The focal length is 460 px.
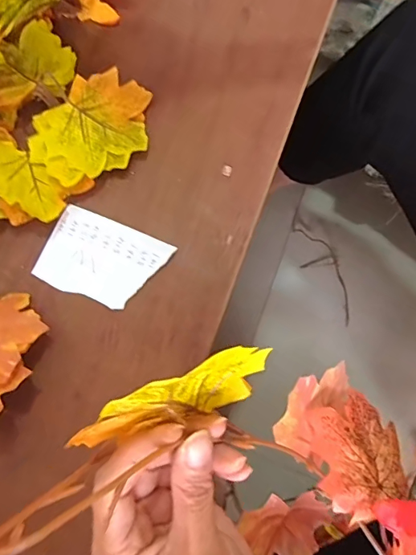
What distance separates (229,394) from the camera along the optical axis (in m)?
0.231

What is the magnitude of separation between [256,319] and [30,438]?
1.708 ft

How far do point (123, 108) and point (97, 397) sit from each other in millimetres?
240

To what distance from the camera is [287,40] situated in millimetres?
407

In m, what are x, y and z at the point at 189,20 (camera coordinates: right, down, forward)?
(-0.018, -0.231, 0.420)

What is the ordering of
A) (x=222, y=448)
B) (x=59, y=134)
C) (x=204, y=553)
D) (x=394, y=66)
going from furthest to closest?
1. (x=394, y=66)
2. (x=59, y=134)
3. (x=222, y=448)
4. (x=204, y=553)

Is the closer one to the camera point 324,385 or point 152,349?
point 324,385

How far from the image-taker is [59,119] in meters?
0.380

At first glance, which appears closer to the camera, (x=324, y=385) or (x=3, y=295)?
(x=324, y=385)

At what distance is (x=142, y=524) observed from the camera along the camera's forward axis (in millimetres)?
215

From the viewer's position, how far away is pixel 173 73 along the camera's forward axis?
1.316 feet

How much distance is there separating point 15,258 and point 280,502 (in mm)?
270

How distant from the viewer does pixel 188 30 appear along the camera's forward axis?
0.417 m

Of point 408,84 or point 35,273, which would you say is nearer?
point 35,273

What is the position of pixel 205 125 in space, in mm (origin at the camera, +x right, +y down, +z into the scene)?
(-3, -126, 386)

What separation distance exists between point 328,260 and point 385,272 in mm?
97

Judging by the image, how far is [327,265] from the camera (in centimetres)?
82.2

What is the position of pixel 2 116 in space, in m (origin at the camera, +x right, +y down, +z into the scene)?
(-0.182, -0.141, 0.397)

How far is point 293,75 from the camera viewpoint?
1.302ft

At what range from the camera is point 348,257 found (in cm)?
82.4

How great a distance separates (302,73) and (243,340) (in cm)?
48.7

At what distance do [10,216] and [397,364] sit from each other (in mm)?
655

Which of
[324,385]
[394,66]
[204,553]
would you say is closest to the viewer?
[204,553]
